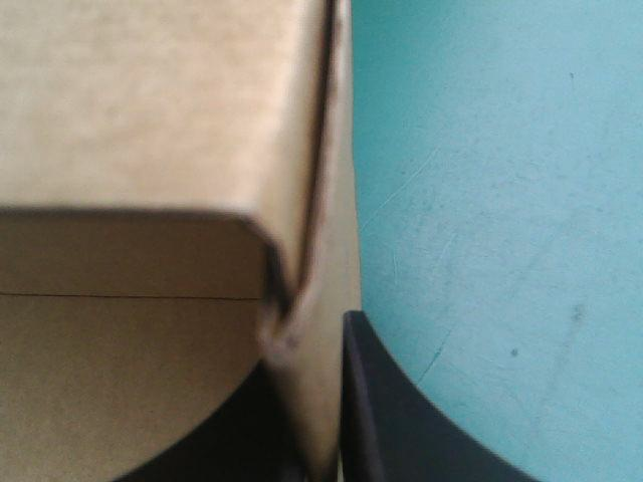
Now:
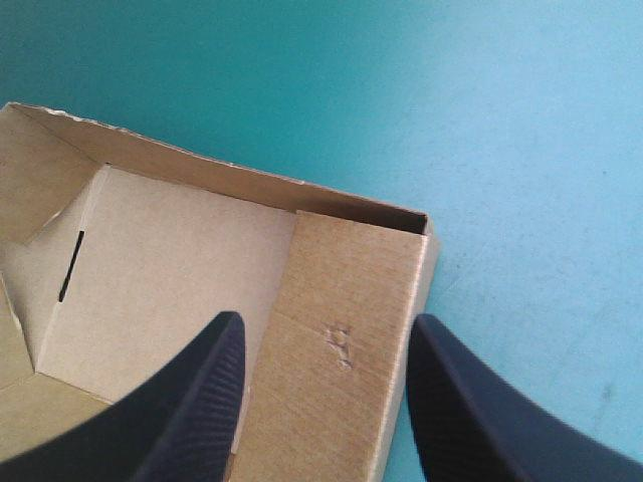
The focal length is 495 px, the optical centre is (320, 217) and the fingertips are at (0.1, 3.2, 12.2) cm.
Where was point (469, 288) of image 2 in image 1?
[414, 195]
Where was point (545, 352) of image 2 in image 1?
[500, 266]
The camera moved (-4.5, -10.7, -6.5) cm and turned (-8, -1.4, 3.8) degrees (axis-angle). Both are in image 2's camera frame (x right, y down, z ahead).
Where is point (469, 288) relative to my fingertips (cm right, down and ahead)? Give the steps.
In image 1: (414, 195)
Lens distortion: small
Corrected for the turn = (414, 195) rotated by (8, 1.4, -3.8) degrees = (424, 118)
Shift in y = 118 - 288 = -170 px
Pixels from centre = 118 - 217 = -99 px
Depth = (focal length × move down - pixels from centre × move ahead) / shift = (495 × (-10.7) - (-99) × (-6.5)) / (-170) = (-5296.5 - 643.5) / (-170) = -5940 / (-170) = 34.9 cm
Right of the camera = (x - centre x) × depth / focal length = (469 - 320) × 34.9 / 495 = 10.5 cm
Down from the camera = (y - centre y) × depth / focal length = (288 - 217) × 34.9 / 495 = 5.0 cm
From the fingertips = (right, down, depth) - fingertips = (10.5, 5.0, 34.9) - (0.1, 3.2, 12.2) = (10.4, 1.8, 22.7) cm
Between the fingers? no
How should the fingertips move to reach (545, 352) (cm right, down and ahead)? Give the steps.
In image 1: (500, 266)
Lens distortion: small
Corrected for the turn = (500, 266) rotated by (8, 1.4, -3.8) degrees = (514, 184)
Shift in y = 184 - 352 = -168 px
Pixels from centre = 184 - 217 = -33 px
Depth = (focal length × move down - pixels from centre × move ahead) / shift = (495 × (-10.7) - (-33) × (-6.5)) / (-168) = (-5296.5 - 214.5) / (-168) = -5511 / (-168) = 32.8 cm
Right of the camera ≈ 14.7 cm
Down from the camera ≈ 8.9 cm
From the fingertips = (right, down, depth) - fingertips = (14.7, 8.9, 32.8) - (0.1, 3.2, 12.2) = (14.6, 5.7, 20.6) cm
Between the fingers? no
